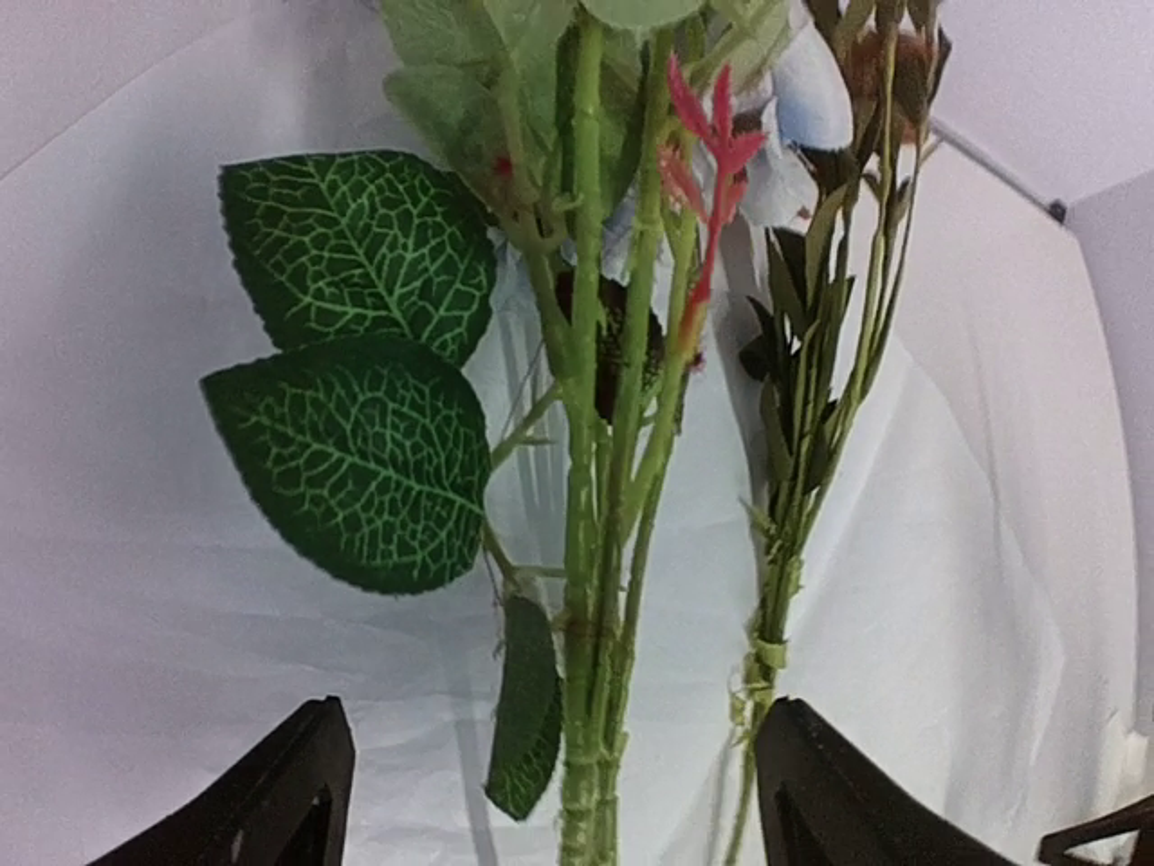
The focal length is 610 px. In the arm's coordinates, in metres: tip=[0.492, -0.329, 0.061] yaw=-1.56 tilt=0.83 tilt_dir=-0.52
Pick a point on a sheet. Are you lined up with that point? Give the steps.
Sheet: pixel (963, 630)
Going straight down, the gripper lands at: (463, 683)
Error right in the picture ≈ 0.235 m
Error up in the picture ≈ -0.011 m, after correcting for the viewing angle (in raw pixels, the point is above the landing spot)
Picture right, in the arm's axes = (cos(yaw), sin(yaw)) = (cos(-1.56), sin(-1.56)) = (0.011, -1.000)
Picture up, in the arm's axes = (-sin(yaw), cos(yaw)) = (1.000, 0.011)
Move = error right × picture right + error up × picture up = 0.235 × (0.011, -1.000) + (-0.011) × (1.000, 0.011) = (-0.008, -0.235) m
Target = tip + move = (0.492, -0.329) + (-0.008, -0.235) = (0.484, -0.564) m
Length of the move = √((-0.008)² + (-0.235)²) = 0.235 m
Lined up (within 0.02 m)? 0.235 ≥ 0.02, so no
